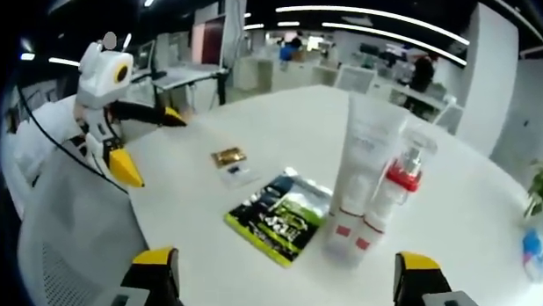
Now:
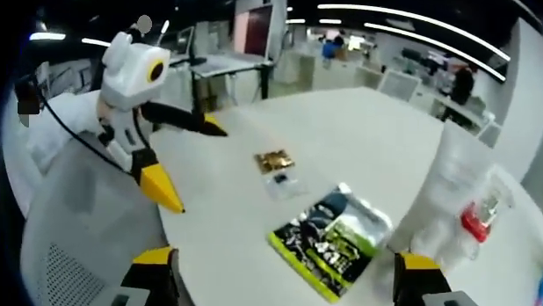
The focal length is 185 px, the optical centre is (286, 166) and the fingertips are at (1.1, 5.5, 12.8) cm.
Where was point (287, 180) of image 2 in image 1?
[239, 171]
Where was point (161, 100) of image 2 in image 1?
[127, 99]
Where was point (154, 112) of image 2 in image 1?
[121, 110]
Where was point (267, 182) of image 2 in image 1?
[222, 174]
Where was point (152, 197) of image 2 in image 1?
[119, 177]
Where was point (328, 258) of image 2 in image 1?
[277, 229]
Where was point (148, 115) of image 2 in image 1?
[116, 113]
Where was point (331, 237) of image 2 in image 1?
[280, 212]
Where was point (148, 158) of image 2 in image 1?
[116, 144]
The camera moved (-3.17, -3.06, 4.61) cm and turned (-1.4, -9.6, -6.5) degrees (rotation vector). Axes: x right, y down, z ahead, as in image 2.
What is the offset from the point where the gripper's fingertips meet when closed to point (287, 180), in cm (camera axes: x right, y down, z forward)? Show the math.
In image 1: (239, 171)
Lens distortion: small
Corrected for the turn = (239, 171) rotated by (1.4, 9.6, 6.5) degrees = (271, 163)
Shift in y = 163 - 180 = -17 px
Pixels from centre = 163 - 166 = -3 px
Depth = (focal length · move down - pixels from centre · move ahead) / shift = (185 · (-3.06) - (-3) · 4.61) / (-17) = (-566.1 - (-13.83)) / (-17) = -552.27 / (-17) = 32.5 cm
Right of the camera ≈ 0.1 cm
Down from the camera ≈ 2.6 cm
From the fingertips = (right, down, depth) - fingertips = (0.1, 2.6, 32.5) - (1.1, 5.5, 12.8) = (-1.0, -2.9, 19.7) cm
Would closing now pinch that exact spot? no
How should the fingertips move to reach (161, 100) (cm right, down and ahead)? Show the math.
In image 1: (127, 99)
Lens distortion: too large to triangulate
Depth by eye ≈ 19.2 cm
Right of the camera ≈ -16.5 cm
Down from the camera ≈ -8.6 cm
From the fingertips = (right, down, depth) - fingertips = (-16.5, -8.6, 19.2) - (1.1, 5.5, 12.8) = (-17.6, -14.1, 6.4) cm
Would closing now pinch that exact spot? no
